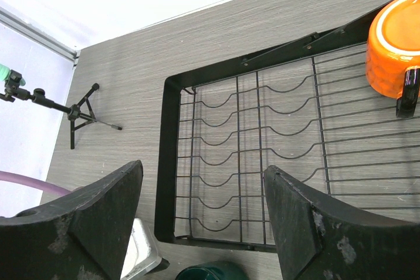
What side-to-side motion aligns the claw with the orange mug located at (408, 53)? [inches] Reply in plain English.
Should be 7.9in right.
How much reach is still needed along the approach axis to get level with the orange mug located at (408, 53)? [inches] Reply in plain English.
About 5.6in along the axis.
